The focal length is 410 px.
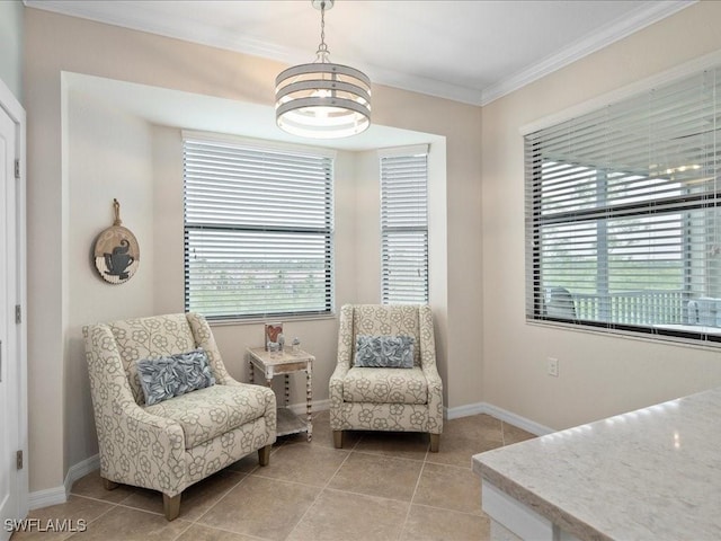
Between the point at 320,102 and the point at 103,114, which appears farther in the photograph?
the point at 103,114

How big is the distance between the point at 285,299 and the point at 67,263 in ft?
5.59

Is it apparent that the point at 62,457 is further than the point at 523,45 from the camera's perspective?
No

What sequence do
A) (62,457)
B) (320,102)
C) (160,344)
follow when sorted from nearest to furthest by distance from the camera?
(320,102), (62,457), (160,344)

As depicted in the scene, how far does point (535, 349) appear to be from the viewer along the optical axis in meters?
3.18

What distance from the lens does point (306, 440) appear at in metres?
3.13

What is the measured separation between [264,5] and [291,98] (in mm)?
693

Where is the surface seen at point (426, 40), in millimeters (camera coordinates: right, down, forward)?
(441, -1543, 2766)

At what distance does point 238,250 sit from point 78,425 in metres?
1.66

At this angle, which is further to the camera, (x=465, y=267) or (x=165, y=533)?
(x=465, y=267)

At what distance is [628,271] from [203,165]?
10.6ft

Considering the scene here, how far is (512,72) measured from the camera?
326cm

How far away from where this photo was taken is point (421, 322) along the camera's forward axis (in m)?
3.50

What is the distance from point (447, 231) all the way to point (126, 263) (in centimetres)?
248

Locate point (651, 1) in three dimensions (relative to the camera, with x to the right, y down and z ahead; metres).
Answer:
(1.67, -1.54, 2.37)

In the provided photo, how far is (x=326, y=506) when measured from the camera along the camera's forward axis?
2.27 meters

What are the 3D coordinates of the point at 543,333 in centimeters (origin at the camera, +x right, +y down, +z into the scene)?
(138, 47, 312)

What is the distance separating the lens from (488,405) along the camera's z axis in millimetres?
3646

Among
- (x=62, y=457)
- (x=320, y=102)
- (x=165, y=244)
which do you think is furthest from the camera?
(x=165, y=244)

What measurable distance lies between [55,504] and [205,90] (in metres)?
2.58

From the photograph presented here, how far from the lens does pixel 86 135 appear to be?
2691 mm

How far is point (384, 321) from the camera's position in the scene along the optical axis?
354cm

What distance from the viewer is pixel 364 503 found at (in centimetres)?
230
